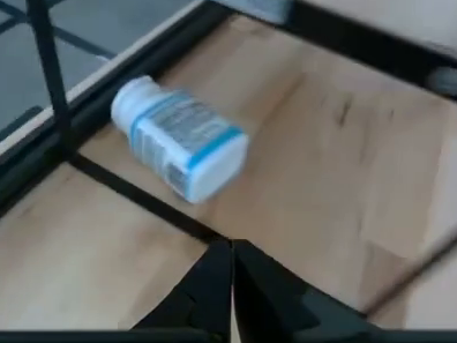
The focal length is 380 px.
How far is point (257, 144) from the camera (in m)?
0.278
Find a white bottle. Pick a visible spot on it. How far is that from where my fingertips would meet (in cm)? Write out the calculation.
Where the fingertips would meet: pixel (229, 257), depth ≈ 11.0 cm
White bottle: pixel (187, 142), depth ≈ 22.2 cm
Forward = object depth − fingertip depth = 22.2 − 11.0 = 11.2 cm
Right of the fingertips ≈ -1.5 cm
Down from the fingertips ≈ -4.8 cm
Distance = √(forward² + right² + down²) = √(11.2² + (-1.5)² + (-4.8)²) = 12.3 cm
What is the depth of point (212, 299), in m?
0.069
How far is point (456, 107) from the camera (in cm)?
33.5
